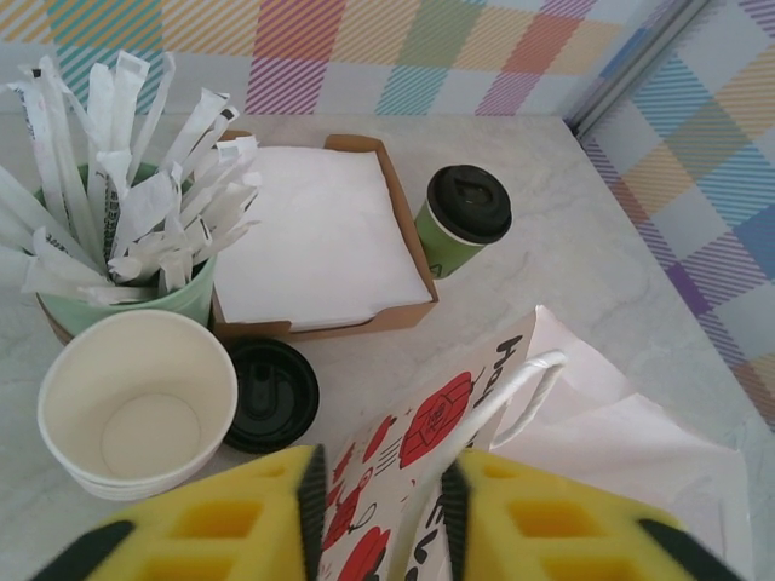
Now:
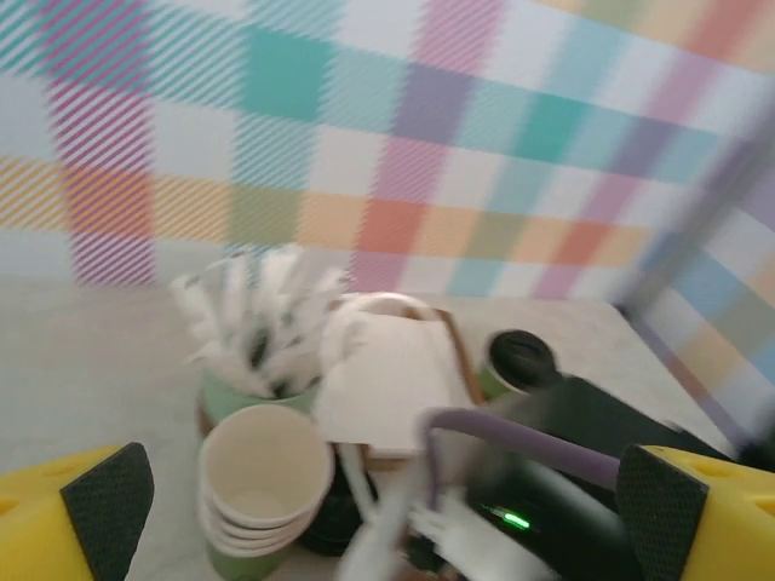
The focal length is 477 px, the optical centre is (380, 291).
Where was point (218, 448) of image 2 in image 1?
[62, 382]
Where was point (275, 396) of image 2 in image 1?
[145, 293]
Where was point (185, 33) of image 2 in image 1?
out of view
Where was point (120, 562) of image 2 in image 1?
on the gripper
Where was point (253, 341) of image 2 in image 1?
[102, 212]
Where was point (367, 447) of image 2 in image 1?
[286, 323]
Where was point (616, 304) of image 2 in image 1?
[569, 120]
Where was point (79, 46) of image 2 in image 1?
out of view
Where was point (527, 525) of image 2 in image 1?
out of view
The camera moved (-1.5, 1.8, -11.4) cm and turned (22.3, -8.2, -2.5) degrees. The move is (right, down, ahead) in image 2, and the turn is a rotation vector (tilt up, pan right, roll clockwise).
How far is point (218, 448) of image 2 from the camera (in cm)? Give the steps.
Same point in image 1: (62, 382)
Lens distortion: small
With the camera's turn undone = (62, 382) rotated by (-22.3, 8.2, 2.5) degrees = (106, 568)
Parallax in y = 568 - 448 = 120 px
Pixels from centre = 568 - 291 = 277 px
Depth = (focal length · move down - pixels from centre · move ahead) / parallax = (477 · 1.8 - 277 · (-11.4)) / 120 = (858.6 - (-3157.8)) / 120 = 4016.4 / 120 = 33.5 cm
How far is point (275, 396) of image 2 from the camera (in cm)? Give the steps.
Same point in image 1: (145, 293)
Lens distortion: small
With the camera's turn undone = (145, 293) rotated by (-22.3, 8.2, 2.5) degrees = (207, 474)
Parallax in y = 474 - 396 = 78 px
Pixels from centre = 474 - 291 = 183 px
Depth = (focal length · move down - pixels from centre · move ahead) / parallax = (477 · 1.8 - 183 · (-11.4)) / 78 = (858.6 - (-2086.2)) / 78 = 2944.8 / 78 = 37.8 cm
